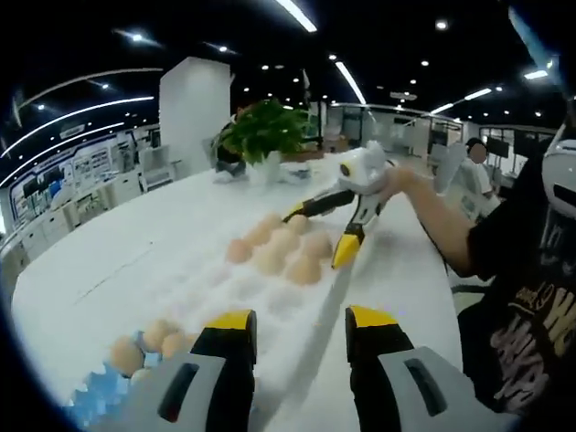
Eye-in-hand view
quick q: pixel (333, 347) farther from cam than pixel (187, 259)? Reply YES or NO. NO
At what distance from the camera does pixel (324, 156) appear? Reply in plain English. The distance between the camera and pixel (324, 156) comes out to 1394mm.
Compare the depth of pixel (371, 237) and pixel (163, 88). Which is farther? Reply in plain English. In this photo, of pixel (371, 237) and pixel (163, 88), the more distant one is pixel (163, 88).
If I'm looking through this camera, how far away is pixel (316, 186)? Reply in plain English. In camera coordinates, pixel (316, 186) has a depth of 712mm.
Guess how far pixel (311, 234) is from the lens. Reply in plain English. The distance between the lens and pixel (311, 234) is 329mm.
